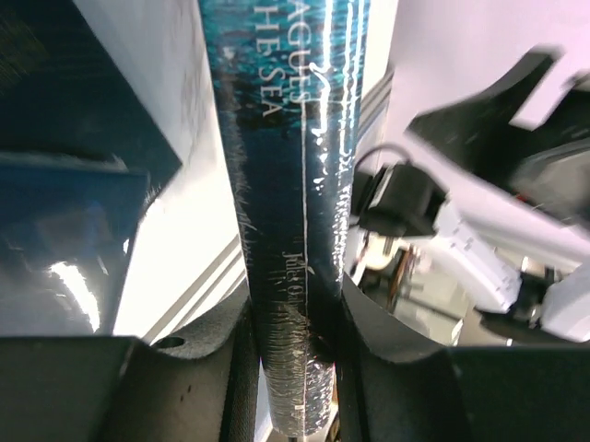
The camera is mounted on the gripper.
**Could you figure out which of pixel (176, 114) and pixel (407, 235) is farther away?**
pixel (407, 235)

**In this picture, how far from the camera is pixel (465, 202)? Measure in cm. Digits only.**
74.9

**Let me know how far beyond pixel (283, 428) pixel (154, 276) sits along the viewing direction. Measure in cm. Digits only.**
11.1

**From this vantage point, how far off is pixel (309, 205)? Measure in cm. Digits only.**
7.7

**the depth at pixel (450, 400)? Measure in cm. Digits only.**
3.5

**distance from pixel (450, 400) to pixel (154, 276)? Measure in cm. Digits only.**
24.6

